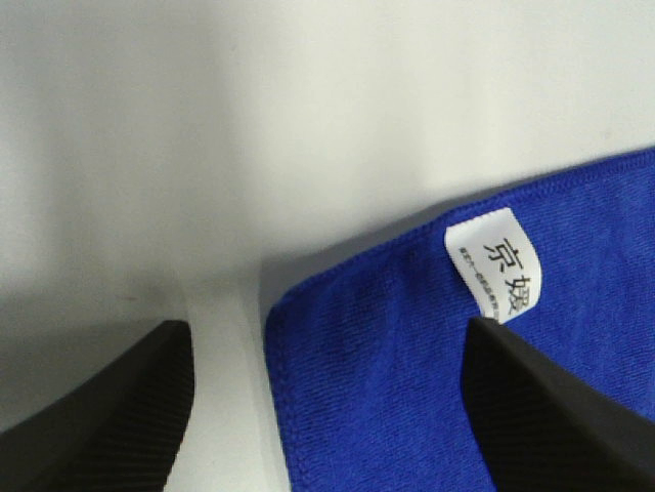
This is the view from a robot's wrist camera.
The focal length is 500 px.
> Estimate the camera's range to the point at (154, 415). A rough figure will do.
About 4 inches
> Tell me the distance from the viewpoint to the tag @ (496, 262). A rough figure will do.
About 6 inches
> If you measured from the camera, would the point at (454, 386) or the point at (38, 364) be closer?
The point at (38, 364)
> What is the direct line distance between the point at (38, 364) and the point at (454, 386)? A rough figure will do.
About 5 inches
